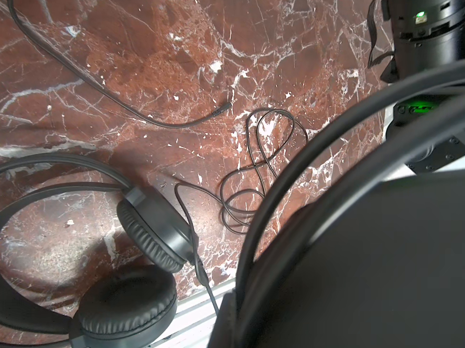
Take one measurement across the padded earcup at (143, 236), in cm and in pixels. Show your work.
Physical size ≈ 9.2 cm
Edge pixels: (117, 206), (175, 272)
Apparent size = √((175 − 117)² + (272 − 206)²) = 88 px
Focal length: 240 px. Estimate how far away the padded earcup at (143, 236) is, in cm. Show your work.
Depth = focal length × physical size / apparent size = 240 × 9.2 / 88 = 25.1 cm
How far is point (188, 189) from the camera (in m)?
0.360
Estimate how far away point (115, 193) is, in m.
0.301
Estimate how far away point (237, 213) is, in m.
0.421
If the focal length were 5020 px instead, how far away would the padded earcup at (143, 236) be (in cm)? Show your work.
Depth = focal length × physical size / apparent size = 5020 × 9.2 / 88 = 524.8 cm
